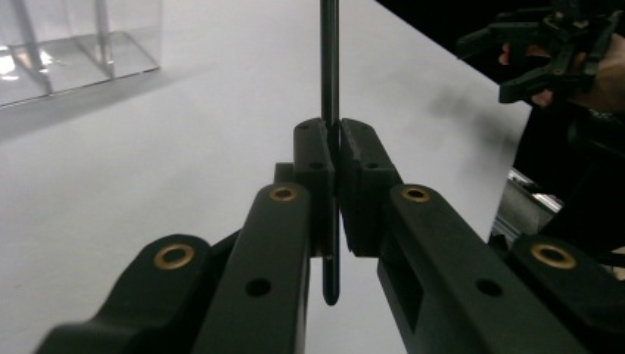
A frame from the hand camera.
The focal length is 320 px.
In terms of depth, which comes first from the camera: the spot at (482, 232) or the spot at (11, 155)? the spot at (11, 155)
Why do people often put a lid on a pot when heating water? A lid traps heat and steam, so the water boils faster.
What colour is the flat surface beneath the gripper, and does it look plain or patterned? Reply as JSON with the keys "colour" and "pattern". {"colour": "white", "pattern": "plain"}
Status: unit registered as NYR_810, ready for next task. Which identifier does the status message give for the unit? NYR_810
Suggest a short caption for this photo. Black gripper holding a thin rod
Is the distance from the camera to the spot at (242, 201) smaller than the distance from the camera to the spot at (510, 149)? yes
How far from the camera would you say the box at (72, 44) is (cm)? about 20.4 centimeters
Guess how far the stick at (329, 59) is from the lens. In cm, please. about 9.9 centimeters
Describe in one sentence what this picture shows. A black gripper holds a thin dark rod upright over a white surface, with a clear plastic container at the upper left and a hand near another black device at the upper right.
